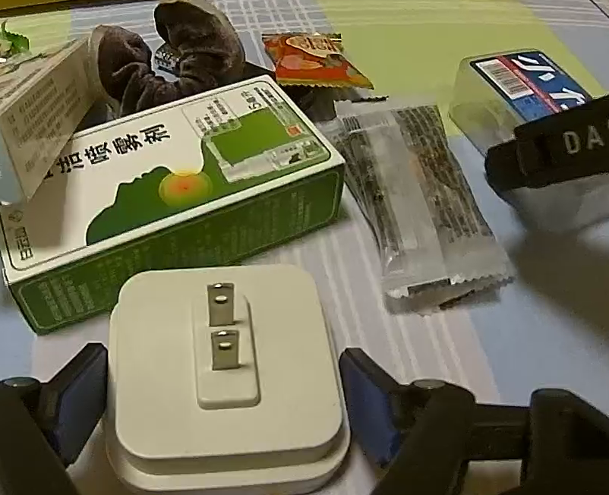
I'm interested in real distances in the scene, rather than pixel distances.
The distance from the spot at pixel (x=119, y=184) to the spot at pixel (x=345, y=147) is 87 mm.
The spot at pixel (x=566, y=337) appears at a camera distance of 190 mm.
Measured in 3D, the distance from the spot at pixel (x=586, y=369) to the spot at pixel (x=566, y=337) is 14 mm.
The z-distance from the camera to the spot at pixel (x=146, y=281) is 150 mm.
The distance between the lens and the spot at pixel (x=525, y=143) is 159 mm.
